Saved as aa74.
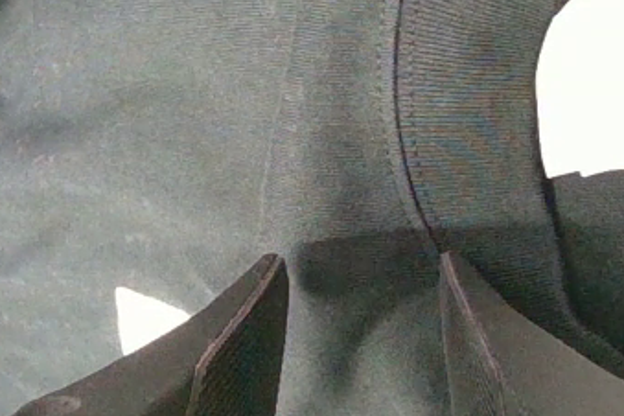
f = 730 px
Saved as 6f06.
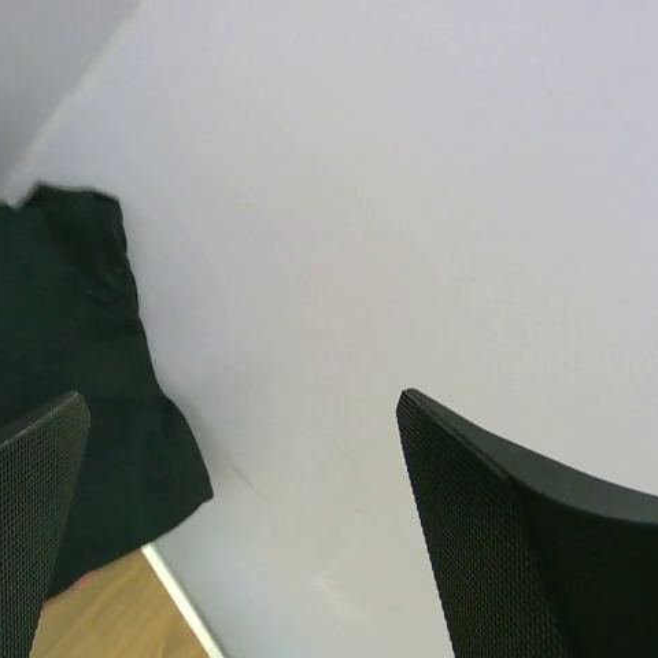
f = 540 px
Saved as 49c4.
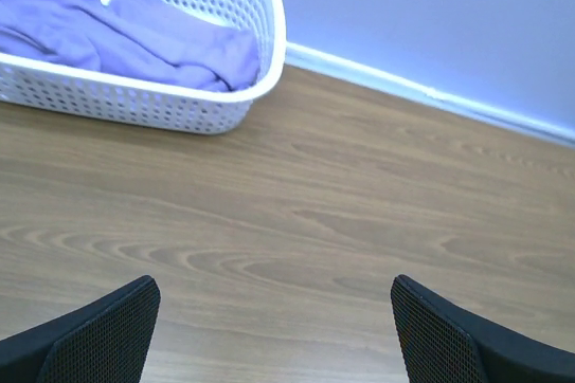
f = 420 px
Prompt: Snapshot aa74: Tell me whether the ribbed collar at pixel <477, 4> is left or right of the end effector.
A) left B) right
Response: B) right

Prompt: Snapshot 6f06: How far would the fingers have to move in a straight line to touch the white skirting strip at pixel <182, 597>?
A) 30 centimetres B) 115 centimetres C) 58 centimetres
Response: A) 30 centimetres

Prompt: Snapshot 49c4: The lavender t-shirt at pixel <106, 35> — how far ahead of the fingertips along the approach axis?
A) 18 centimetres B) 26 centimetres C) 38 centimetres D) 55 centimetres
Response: C) 38 centimetres

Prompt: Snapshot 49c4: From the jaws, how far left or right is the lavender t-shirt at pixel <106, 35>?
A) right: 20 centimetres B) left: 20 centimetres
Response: B) left: 20 centimetres

